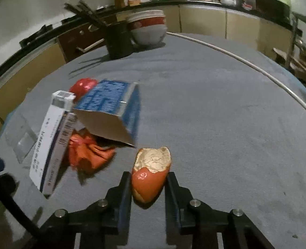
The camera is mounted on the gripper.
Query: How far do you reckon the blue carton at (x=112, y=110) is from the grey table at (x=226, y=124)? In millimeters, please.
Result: It's about 135 millimeters.
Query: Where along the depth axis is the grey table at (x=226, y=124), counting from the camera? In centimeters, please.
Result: About 16.3 centimeters from the camera.
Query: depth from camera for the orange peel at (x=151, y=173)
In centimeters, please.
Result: The depth is 10.2 centimeters.
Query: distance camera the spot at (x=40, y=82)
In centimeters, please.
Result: I'd say 38.9 centimeters.
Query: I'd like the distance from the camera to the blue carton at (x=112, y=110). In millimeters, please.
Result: 138 millimeters or so.
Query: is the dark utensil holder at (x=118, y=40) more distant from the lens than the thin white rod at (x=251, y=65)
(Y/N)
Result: Y.
